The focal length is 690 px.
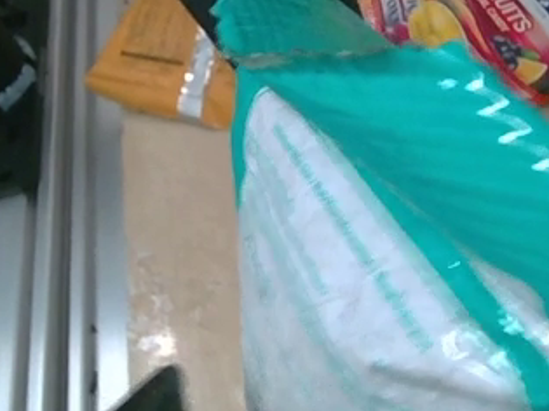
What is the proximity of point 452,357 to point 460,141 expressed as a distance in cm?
2.1

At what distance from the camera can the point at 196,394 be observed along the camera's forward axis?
36.1cm

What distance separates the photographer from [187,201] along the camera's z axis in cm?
42.2

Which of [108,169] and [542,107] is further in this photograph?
[108,169]

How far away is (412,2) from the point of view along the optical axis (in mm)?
415

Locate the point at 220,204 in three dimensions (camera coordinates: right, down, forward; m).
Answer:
(-0.031, -0.001, 0.415)

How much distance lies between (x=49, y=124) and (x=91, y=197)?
0.247 ft

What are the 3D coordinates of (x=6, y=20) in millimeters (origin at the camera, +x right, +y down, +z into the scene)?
(-204, -142, 537)

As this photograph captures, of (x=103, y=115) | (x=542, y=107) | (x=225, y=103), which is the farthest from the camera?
(x=103, y=115)

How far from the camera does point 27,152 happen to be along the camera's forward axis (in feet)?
1.528

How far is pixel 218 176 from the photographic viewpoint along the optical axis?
0.425m

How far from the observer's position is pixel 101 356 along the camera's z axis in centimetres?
38.7

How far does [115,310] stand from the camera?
0.398 meters

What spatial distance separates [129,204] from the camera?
0.432m

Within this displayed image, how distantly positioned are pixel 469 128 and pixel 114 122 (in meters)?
0.428

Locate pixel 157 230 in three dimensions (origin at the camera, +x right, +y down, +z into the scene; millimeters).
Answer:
(-68, 14, 417)

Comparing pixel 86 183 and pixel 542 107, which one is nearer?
pixel 542 107

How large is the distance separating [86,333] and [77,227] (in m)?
0.071

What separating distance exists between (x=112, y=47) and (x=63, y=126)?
0.209 feet

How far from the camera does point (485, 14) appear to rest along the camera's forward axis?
15.52 inches

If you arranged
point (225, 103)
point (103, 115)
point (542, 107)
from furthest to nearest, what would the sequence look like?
point (103, 115) > point (225, 103) > point (542, 107)

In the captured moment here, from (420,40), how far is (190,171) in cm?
16.2
